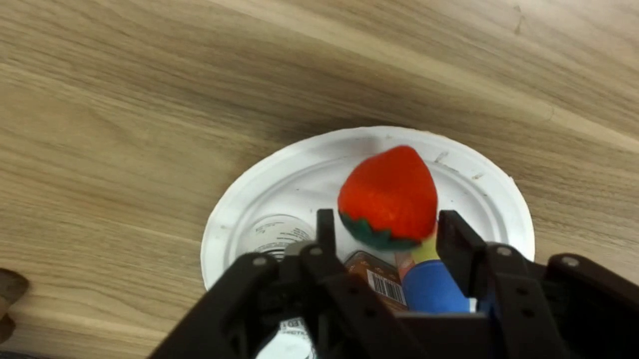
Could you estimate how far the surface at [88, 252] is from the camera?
26.0 cm.

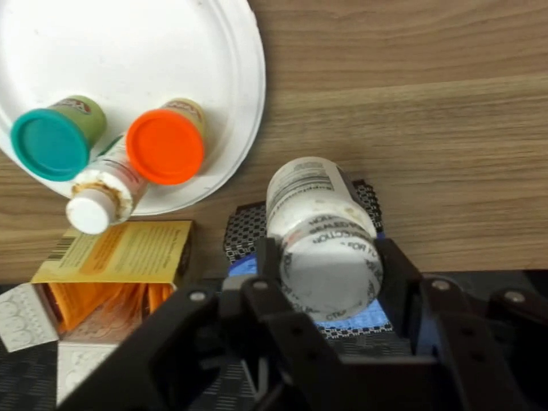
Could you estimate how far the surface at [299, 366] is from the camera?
8.5 cm.

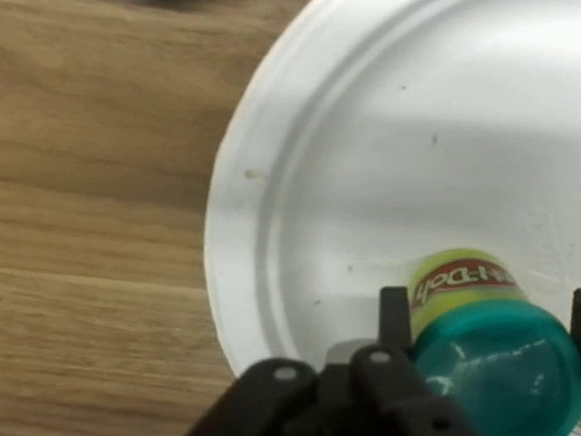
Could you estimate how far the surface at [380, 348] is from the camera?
12.4 cm.

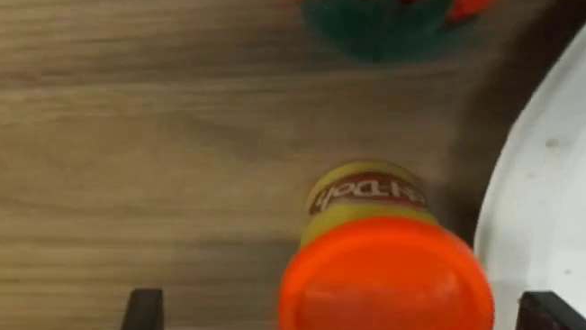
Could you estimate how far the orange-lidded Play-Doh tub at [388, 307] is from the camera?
15.2 cm.

